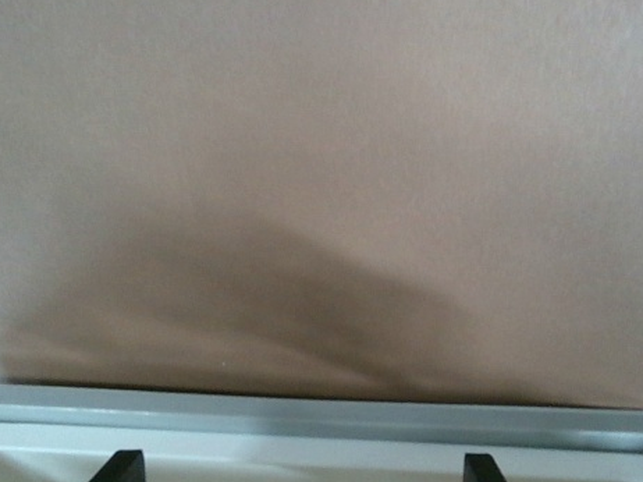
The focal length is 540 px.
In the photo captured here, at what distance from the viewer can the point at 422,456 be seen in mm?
175

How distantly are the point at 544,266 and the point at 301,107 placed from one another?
0.287 ft

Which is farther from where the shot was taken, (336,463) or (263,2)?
(336,463)

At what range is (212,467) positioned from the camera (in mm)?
178

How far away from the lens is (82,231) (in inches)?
7.06

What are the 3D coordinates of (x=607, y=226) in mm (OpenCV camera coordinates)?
(84, -4, 156)

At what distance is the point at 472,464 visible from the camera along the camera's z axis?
0.135 metres

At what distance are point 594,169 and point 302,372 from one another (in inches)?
4.58

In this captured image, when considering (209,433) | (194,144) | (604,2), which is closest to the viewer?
(604,2)

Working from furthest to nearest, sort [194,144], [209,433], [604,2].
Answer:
[209,433], [194,144], [604,2]

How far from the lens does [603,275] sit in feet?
0.533

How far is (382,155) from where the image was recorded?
0.510ft

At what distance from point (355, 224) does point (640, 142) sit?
0.082 metres

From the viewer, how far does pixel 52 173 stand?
0.563 feet

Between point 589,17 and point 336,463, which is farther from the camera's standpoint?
point 336,463

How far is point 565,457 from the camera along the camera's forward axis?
172 mm

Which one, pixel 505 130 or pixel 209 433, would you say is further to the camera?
pixel 209 433

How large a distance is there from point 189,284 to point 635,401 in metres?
0.160

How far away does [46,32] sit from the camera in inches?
6.01

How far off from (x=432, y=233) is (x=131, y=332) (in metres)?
0.113

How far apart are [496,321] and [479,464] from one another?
0.054 m

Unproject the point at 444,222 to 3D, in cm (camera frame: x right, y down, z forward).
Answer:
(3.7, -0.5, 16.2)

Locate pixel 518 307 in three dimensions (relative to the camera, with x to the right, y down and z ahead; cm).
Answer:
(6.4, 2.1, 17.1)
